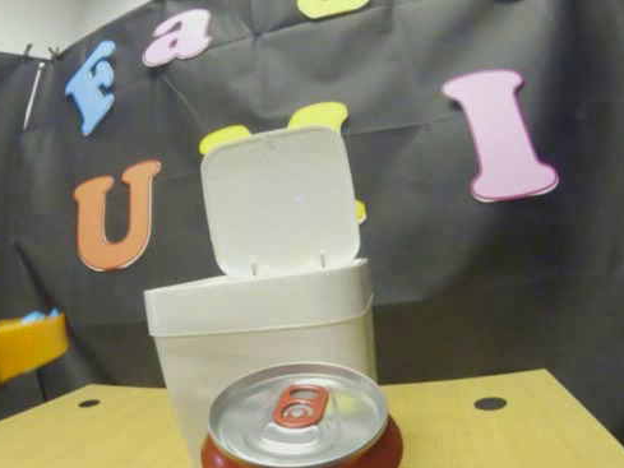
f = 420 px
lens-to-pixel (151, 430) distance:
63 cm
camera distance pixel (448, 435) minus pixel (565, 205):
-16 cm
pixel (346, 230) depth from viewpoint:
49 cm
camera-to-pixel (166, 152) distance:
98 cm
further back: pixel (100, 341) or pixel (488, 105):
pixel (100, 341)
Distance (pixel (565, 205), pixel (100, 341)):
117 cm
